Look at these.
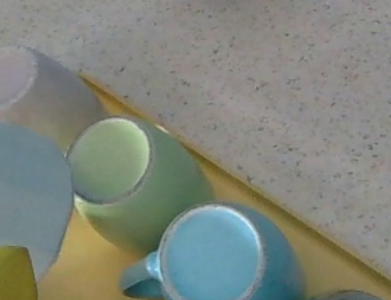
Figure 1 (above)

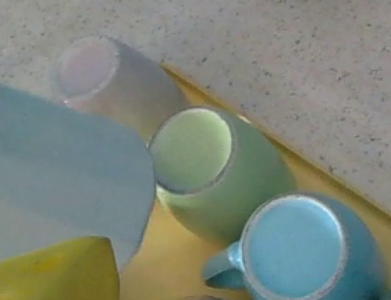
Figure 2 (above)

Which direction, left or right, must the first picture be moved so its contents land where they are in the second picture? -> Right.
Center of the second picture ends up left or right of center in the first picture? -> Left.
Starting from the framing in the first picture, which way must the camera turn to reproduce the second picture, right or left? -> Left.
